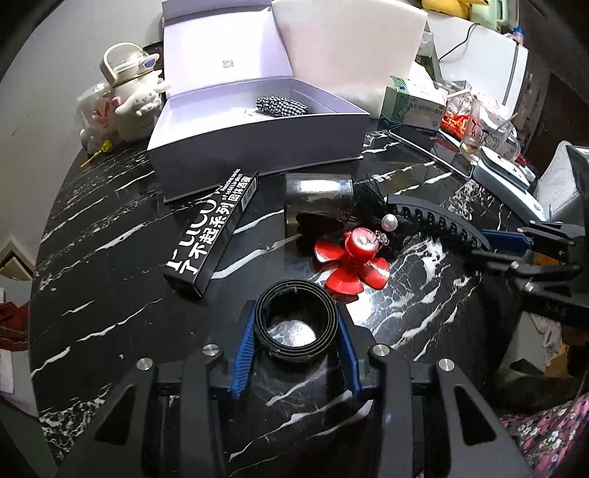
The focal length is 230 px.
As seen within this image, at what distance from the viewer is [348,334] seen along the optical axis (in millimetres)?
88

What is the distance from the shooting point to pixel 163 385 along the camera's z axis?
61 mm

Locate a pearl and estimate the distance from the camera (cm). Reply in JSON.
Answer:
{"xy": [390, 222], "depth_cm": 14.0}

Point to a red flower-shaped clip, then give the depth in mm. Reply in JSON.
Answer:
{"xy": [353, 261], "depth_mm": 137}

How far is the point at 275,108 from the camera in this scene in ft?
0.985

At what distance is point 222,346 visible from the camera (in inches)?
3.20

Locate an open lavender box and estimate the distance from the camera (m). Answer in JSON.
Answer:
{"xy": [258, 143], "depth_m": 0.186}

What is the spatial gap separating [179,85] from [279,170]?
0.261 m

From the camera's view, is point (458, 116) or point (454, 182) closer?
point (454, 182)

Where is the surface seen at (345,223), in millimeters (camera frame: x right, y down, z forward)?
(34, -17, 144)

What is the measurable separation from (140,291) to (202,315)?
55 millimetres

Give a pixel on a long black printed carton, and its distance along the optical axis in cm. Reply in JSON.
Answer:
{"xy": [214, 235], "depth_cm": 14.2}

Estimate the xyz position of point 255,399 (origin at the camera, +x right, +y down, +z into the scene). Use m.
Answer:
(-0.020, 0.080, 0.099)

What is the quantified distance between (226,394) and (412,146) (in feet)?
1.162

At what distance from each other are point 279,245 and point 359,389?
11.7 cm

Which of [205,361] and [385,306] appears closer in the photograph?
[205,361]

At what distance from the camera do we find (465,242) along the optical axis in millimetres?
154

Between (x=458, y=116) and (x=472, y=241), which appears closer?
(x=472, y=241)

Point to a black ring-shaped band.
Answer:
(296, 324)

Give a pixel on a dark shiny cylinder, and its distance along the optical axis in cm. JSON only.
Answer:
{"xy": [318, 195], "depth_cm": 13.4}

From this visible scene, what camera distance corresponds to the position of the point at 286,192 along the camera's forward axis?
134 millimetres

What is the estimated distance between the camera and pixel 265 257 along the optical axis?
0.156 meters

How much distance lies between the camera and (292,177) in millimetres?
137
